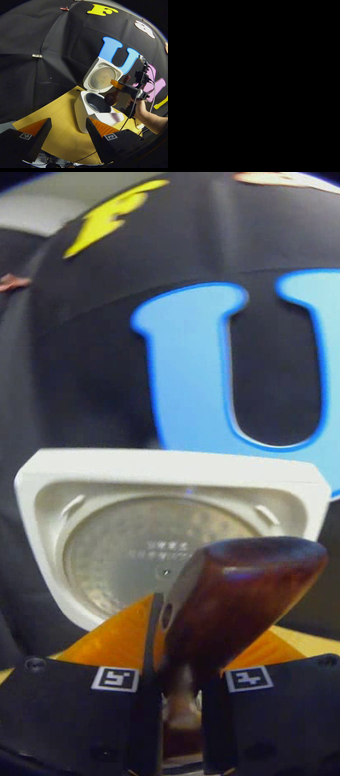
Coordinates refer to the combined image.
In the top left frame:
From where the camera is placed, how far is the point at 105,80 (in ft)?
1.698

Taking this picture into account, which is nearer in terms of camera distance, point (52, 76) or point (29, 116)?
point (29, 116)

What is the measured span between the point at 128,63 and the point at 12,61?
921 millimetres

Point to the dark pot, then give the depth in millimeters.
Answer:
(97, 106), 560 millimeters

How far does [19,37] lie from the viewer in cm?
28.3

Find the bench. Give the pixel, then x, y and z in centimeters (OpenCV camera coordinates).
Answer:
(60, 130), at (-10.7, 27.0, 29.6)

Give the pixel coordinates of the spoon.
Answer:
(112, 96)

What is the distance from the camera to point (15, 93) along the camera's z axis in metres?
0.473

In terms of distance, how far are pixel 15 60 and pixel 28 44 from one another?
0.592 feet

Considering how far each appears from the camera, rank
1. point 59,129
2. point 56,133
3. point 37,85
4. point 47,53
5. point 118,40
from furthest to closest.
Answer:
1. point 37,85
2. point 47,53
3. point 118,40
4. point 59,129
5. point 56,133

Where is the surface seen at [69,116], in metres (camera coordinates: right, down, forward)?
(-0.084, 0.233, 0.417)

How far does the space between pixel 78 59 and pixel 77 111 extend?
1.668 ft

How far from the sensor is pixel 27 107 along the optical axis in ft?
2.142

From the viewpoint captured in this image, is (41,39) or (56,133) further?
(41,39)

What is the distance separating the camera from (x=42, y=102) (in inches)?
32.51

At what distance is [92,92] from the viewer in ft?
1.761

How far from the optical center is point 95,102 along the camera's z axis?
1.863ft

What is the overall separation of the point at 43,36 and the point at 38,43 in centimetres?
9.1

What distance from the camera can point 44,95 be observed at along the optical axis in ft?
2.619

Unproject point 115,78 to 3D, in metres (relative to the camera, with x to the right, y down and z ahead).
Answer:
(0.237, -0.043, 0.522)
